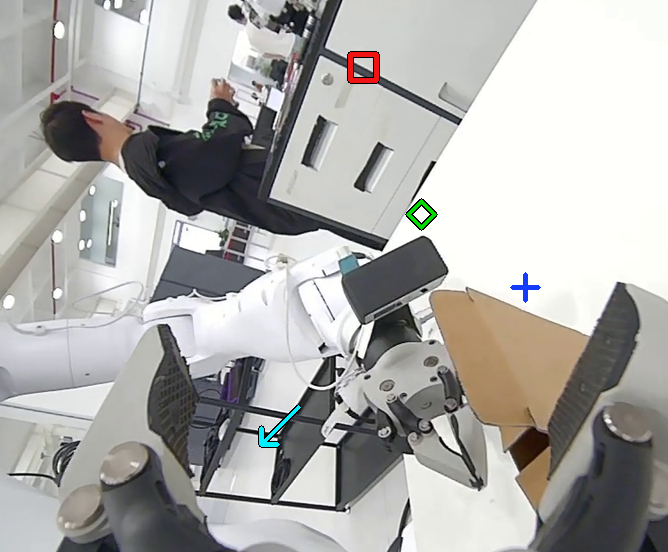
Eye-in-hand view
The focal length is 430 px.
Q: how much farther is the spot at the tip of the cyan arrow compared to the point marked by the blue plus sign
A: Around 3.349 m
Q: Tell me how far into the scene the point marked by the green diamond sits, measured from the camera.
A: Around 0.652 m
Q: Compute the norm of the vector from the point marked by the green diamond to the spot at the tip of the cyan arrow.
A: Around 3.536 m
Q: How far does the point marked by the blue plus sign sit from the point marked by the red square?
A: Around 0.587 m
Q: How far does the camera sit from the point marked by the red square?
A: Around 0.799 m
